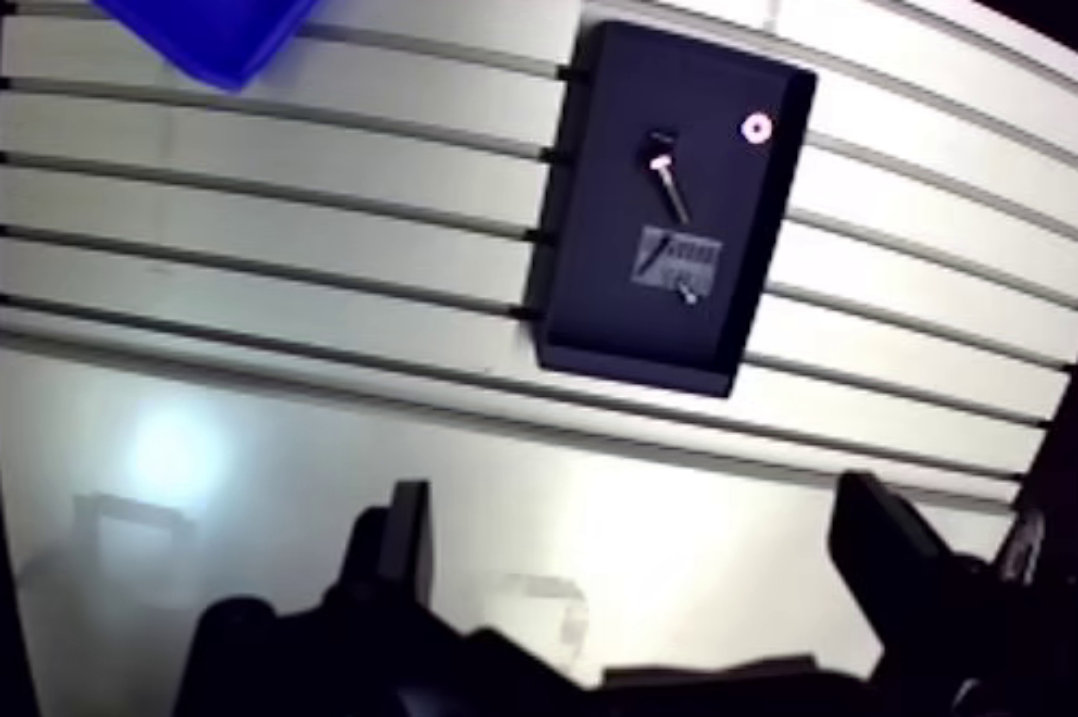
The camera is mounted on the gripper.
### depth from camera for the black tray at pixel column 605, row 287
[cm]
I'd estimate 50.2 centimetres.

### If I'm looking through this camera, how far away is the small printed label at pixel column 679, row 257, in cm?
It's about 49.3 centimetres away.

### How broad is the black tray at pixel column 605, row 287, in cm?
My estimate is 14.2 centimetres.

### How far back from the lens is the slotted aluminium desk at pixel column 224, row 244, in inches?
Looks like 19.4 inches.

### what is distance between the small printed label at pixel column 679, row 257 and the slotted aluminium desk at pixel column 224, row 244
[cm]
Estimated: 27.9 centimetres.

